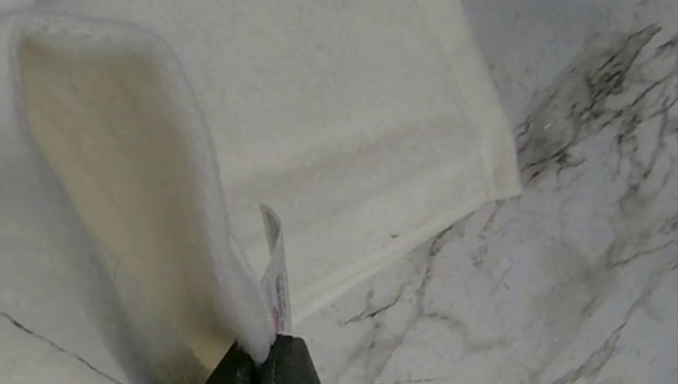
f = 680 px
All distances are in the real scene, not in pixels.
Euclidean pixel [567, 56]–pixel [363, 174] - 0.10m
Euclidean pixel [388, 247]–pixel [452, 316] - 0.05m
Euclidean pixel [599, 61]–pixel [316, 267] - 0.15m
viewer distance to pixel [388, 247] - 0.29m
